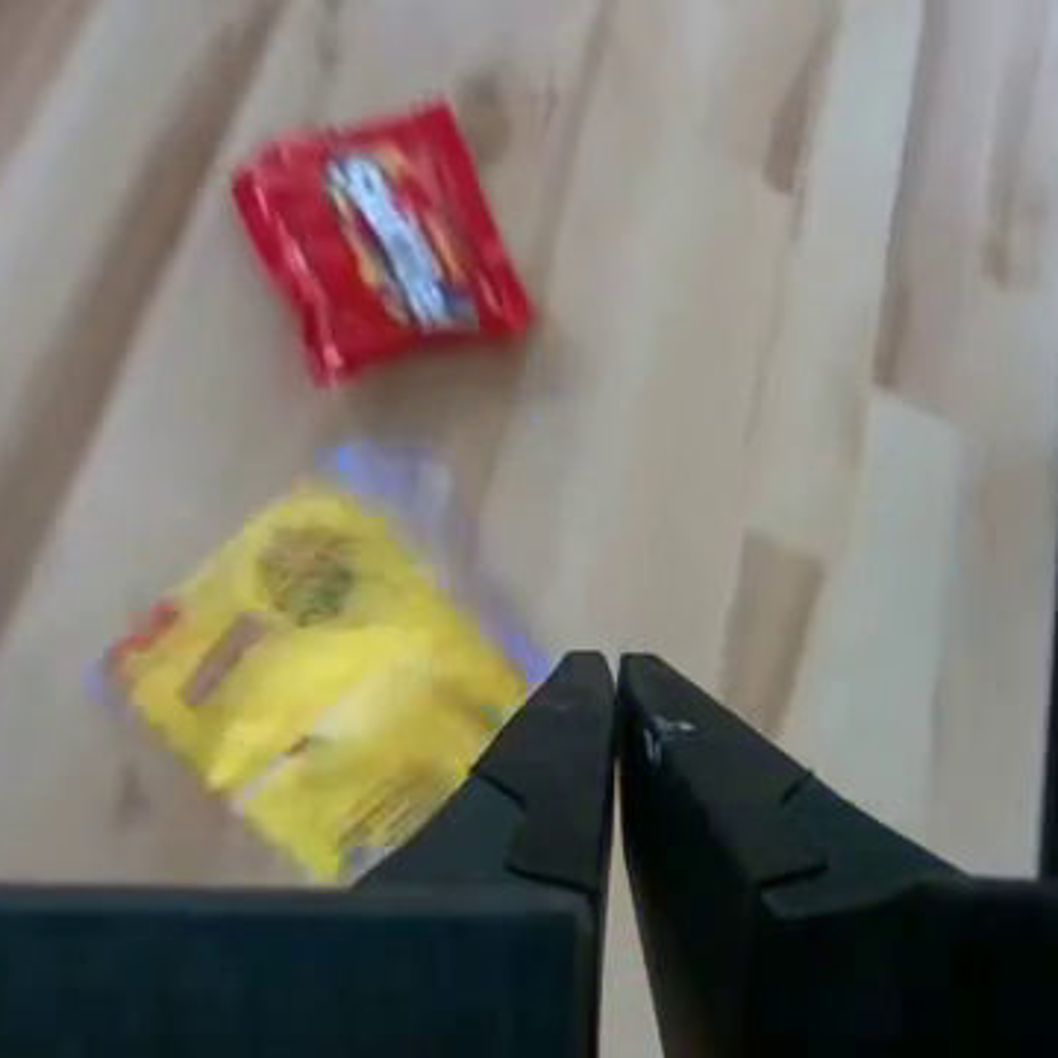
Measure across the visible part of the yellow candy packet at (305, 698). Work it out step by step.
Actual size ~ 7.7 cm
Opposite edges: (209, 786), (442, 575)
Size in the image = sqrt((442 - 209)**2 + (786 - 575)**2) = 314 px
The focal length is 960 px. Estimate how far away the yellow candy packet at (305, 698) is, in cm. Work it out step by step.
Distance = focal length * actual size / size in the image = 960 * 7.7 / 314 = 23.5 cm
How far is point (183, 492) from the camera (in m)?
0.234
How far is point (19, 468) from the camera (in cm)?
22.0
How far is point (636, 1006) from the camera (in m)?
0.250
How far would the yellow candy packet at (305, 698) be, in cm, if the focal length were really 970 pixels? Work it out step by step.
Distance = focal length * actual size / size in the image = 970 * 7.7 / 314 = 23.8 cm
